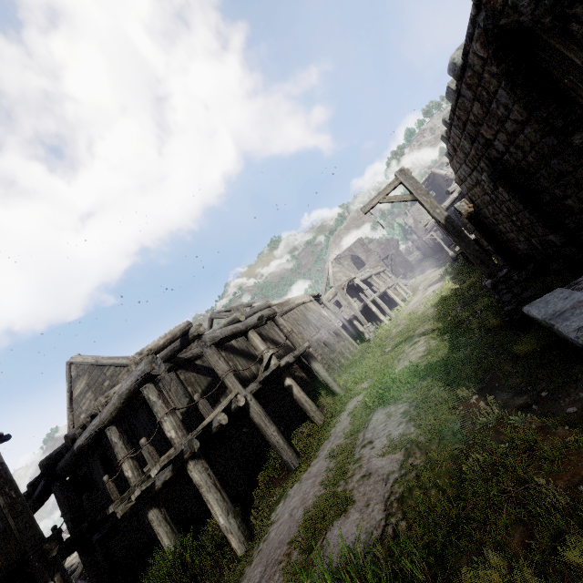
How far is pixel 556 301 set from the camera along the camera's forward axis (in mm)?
5039

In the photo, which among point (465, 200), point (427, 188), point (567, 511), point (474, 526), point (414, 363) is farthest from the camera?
point (427, 188)

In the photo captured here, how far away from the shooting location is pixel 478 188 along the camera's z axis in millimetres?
10109

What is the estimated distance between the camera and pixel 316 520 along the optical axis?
16.4 feet

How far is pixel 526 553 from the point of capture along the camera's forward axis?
272 centimetres

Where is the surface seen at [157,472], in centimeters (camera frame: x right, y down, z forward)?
(-287, 386, 622)

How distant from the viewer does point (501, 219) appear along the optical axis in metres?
10.5

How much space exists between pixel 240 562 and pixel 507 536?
4.84m

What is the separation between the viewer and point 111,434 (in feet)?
27.4

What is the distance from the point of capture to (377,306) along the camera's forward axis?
32.2 m

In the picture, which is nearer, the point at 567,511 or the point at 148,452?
the point at 567,511

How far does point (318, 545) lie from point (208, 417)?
4147 mm

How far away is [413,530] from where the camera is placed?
3527 millimetres

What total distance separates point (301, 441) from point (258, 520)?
3.16 m

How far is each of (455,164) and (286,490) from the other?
11585 millimetres

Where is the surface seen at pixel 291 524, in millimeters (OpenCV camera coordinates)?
(8, 4342, 5438)

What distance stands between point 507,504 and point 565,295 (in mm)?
3735

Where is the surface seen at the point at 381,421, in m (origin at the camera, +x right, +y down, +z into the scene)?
(2.12, 3.07, 6.89)

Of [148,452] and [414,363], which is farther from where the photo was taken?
[414,363]

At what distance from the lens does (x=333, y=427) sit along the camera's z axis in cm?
856

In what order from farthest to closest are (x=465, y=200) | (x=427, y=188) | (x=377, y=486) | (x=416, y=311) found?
(x=427, y=188) > (x=416, y=311) > (x=465, y=200) > (x=377, y=486)

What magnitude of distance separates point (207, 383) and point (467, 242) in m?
9.80
